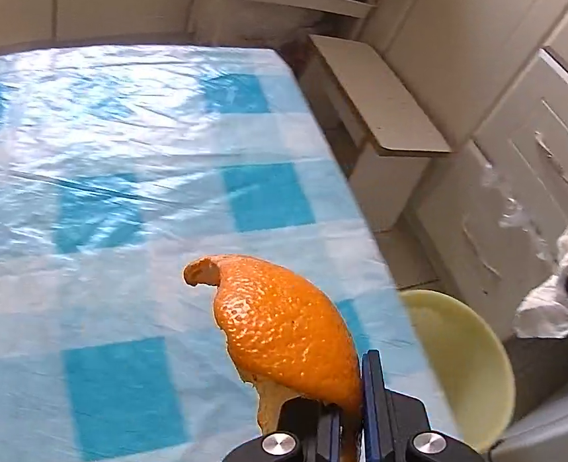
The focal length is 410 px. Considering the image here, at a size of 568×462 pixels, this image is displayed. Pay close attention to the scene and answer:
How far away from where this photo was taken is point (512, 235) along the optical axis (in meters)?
0.608

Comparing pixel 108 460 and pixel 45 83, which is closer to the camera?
pixel 108 460

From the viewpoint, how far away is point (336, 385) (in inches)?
3.63

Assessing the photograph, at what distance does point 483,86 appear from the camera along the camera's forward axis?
63.6 centimetres

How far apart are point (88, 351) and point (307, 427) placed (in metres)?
0.141

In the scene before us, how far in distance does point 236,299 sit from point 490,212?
0.661m

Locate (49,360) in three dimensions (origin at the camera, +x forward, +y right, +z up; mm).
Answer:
(171, -119, -60)

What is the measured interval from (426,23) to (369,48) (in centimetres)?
16.7

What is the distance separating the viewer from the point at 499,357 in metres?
0.456

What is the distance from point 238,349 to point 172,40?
111.6 cm

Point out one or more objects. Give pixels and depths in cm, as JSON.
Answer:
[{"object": "table", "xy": [17, 228], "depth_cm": 20.5}, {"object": "paper towel", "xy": [546, 307], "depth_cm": 21.4}]

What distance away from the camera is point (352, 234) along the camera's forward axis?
27.0cm

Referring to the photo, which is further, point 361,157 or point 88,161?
point 361,157

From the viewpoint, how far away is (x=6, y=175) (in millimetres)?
222

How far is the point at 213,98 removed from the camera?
31.8 centimetres

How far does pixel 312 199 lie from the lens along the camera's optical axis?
0.281m

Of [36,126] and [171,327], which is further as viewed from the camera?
[36,126]

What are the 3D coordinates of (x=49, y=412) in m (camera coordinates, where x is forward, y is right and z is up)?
(0.156, -0.114, -0.081)
